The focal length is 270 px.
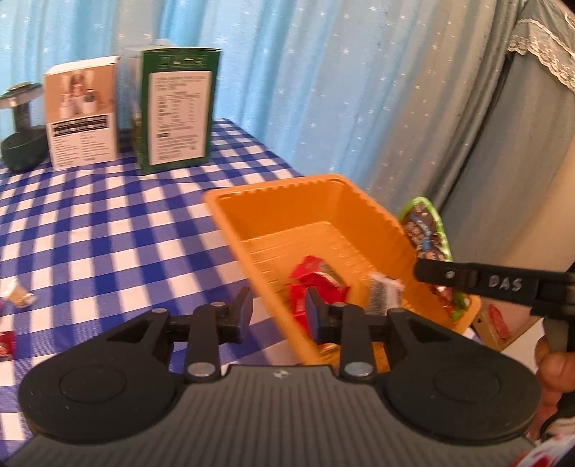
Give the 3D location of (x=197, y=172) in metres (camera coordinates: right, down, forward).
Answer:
(-0.139, -0.092, 0.428)

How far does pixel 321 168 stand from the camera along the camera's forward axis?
0.907 meters

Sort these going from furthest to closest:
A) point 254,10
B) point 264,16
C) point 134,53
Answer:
point 264,16
point 254,10
point 134,53

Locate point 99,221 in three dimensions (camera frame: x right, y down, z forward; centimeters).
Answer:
(-23.6, -0.8, 29.4)

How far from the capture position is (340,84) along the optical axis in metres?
0.724

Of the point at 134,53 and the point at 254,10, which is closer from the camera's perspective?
the point at 134,53

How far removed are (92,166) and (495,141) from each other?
125.4 centimetres

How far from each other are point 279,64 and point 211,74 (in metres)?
0.407

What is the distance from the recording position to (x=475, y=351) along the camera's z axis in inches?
2.21

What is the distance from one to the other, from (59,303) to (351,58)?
2.851ft

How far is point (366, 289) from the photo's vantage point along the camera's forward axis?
0.312 metres

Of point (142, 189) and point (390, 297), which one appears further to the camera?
point (142, 189)

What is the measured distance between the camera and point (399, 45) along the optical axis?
26.85 inches

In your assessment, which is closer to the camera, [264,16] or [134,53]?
[134,53]

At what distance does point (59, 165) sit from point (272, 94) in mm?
606

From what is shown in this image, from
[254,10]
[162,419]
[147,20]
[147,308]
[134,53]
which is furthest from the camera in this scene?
[254,10]

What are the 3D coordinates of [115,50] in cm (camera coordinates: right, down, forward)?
(-37.8, -40.6, 42.9)

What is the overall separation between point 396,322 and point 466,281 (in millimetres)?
86

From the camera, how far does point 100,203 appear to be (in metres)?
0.320

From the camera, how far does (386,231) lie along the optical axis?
1.071 ft

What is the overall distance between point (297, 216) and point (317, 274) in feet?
0.385

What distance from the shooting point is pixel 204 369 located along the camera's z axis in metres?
0.059

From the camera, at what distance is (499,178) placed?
769 millimetres
